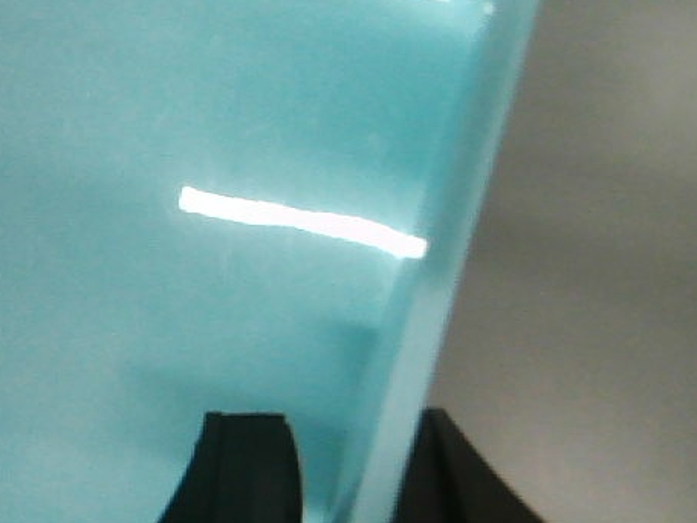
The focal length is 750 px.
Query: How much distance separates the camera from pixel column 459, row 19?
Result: Approximately 22.2 cm
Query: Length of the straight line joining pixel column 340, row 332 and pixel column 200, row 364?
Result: Approximately 4.0 cm
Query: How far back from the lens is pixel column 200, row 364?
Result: Approximately 20.7 cm
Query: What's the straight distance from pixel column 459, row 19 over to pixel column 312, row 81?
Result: Approximately 4.9 cm
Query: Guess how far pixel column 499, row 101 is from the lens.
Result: Approximately 20.5 cm
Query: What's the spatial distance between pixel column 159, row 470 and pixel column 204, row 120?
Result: Approximately 9.9 cm
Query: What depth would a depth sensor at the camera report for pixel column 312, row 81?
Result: Approximately 20.8 cm
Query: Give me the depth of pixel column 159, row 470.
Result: Approximately 21.0 cm
